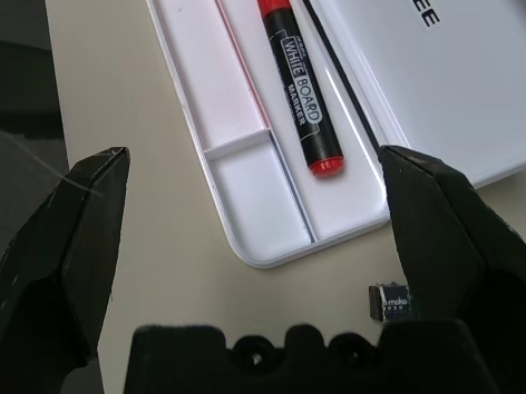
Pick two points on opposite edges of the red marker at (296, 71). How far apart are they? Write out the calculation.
Real size ≈ 1.7 cm
Endpoints: (281, 77), (311, 67)
Size in pixels = sqrt((311 - 281)^2 + (77 - 67)^2) = 32 px
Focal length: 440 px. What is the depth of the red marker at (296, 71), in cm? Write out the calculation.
Distance from the camera = focal length * real size / size in pixels = 440 * 1.7 / 32 = 23.4 cm
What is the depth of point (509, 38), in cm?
16.5
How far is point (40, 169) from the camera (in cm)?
104.0
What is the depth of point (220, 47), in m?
0.250
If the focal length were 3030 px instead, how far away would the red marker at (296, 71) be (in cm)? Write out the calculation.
Distance from the camera = focal length * real size / size in pixels = 3030 * 1.7 / 32 = 161.0 cm
